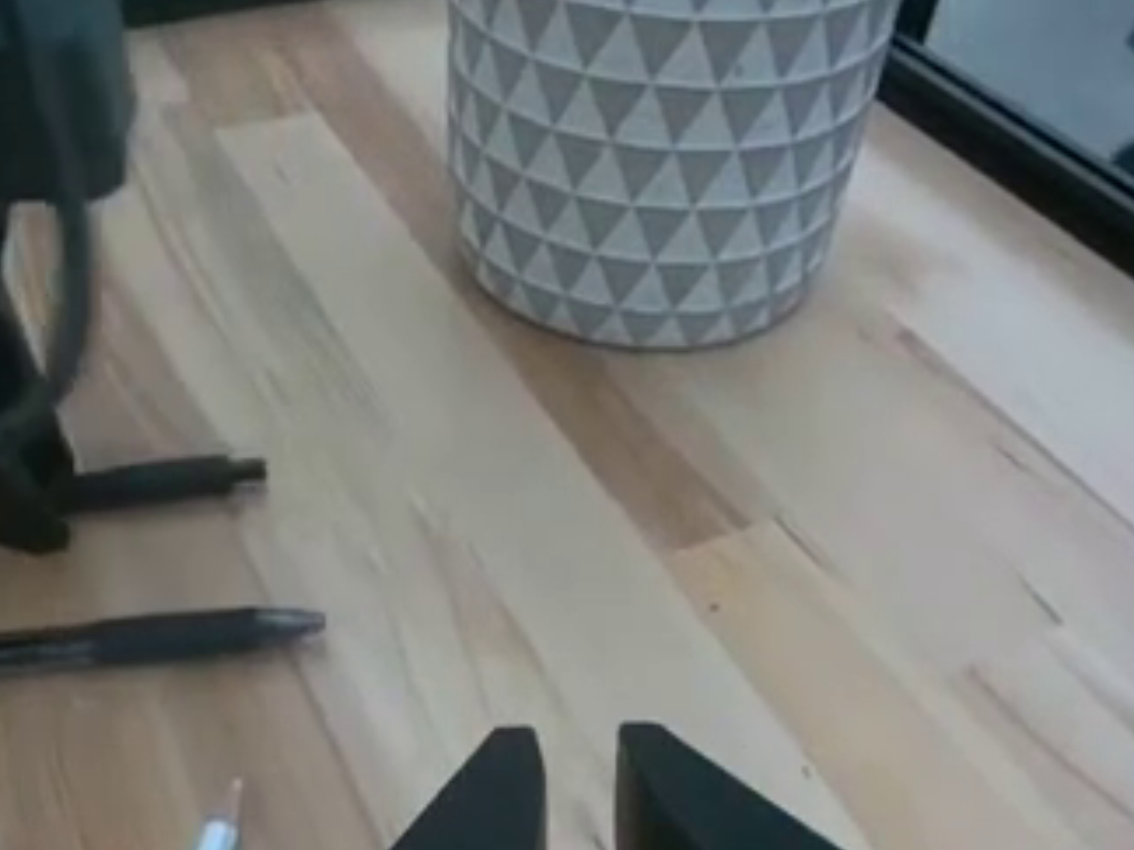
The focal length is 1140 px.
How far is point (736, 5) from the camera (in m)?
0.282
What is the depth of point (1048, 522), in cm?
31.9
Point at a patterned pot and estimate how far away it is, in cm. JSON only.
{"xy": [663, 61], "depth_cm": 29.3}
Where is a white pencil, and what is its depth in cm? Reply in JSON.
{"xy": [222, 837], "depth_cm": 24.1}
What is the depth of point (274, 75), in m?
0.488
